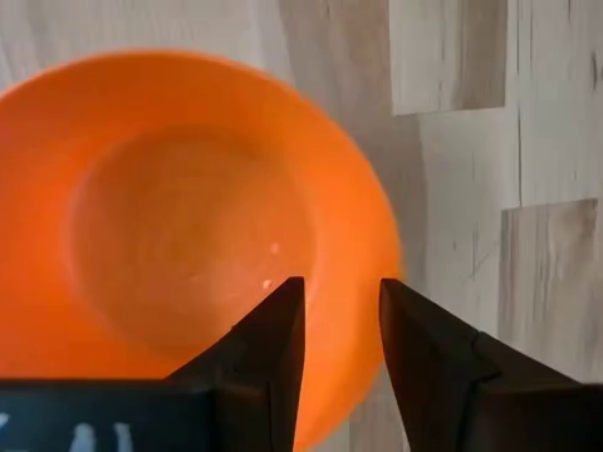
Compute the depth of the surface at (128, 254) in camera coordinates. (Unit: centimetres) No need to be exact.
14 centimetres
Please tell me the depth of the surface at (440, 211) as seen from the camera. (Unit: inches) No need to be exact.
6 inches
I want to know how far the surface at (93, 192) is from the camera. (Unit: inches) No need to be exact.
5 inches
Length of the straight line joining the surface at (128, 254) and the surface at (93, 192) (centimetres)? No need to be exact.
2 centimetres
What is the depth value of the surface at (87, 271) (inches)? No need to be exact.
5 inches
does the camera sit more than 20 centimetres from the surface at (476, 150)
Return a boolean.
false
